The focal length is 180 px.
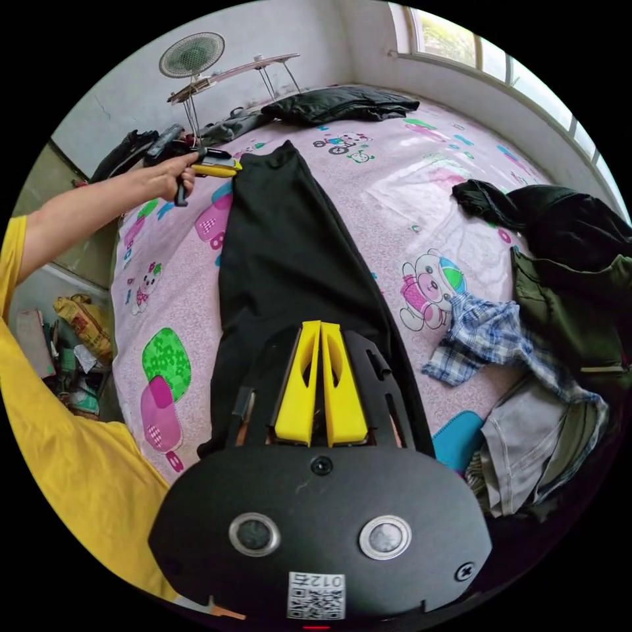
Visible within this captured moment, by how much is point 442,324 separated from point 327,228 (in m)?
0.21

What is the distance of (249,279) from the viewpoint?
256 mm

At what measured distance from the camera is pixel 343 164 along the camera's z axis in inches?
12.81

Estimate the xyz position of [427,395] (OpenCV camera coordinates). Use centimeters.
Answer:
(13.8, 9.3, 19.7)

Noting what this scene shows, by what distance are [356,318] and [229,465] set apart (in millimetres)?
202

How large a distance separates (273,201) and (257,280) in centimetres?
17.1

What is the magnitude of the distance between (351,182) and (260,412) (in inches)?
15.89

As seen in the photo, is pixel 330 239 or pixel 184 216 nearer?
pixel 330 239

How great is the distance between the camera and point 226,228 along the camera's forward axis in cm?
29.5

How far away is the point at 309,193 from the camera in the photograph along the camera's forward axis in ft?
0.91

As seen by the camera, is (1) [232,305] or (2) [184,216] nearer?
(1) [232,305]

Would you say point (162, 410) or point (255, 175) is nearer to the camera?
point (162, 410)

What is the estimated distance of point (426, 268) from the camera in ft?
0.78

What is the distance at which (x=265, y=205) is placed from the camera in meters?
0.29

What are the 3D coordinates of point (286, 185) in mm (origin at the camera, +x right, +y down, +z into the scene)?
(-64, -269, 303)

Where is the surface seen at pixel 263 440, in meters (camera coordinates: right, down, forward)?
(-0.019, 0.041, 0.055)

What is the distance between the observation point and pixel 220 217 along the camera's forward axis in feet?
1.08

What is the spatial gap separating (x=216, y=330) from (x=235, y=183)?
0.33 meters

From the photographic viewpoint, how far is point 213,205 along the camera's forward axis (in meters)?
0.35

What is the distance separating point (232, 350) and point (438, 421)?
28.7cm

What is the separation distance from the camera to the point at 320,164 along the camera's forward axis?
335 millimetres
